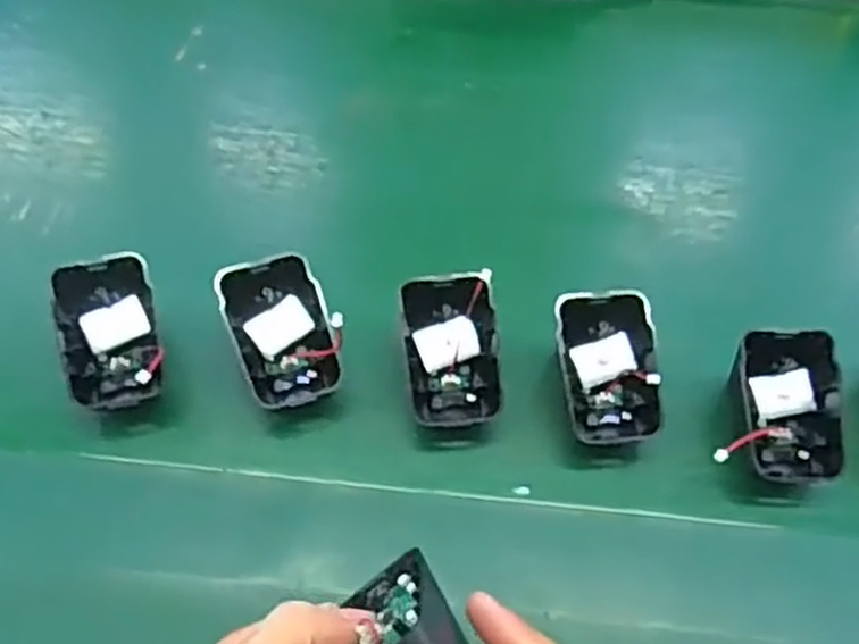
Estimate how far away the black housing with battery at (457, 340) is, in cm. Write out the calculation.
Opposite edges: (444, 275), (459, 429)
Real size ≈ 7.2 cm
Apparent size = √((459 − 444)² + (429 − 275)²) = 155 px
Focal length ≈ 870 px
Depth = focal length × real size ÷ apparent size = 870 × 7.2 ÷ 155 = 40.4 cm
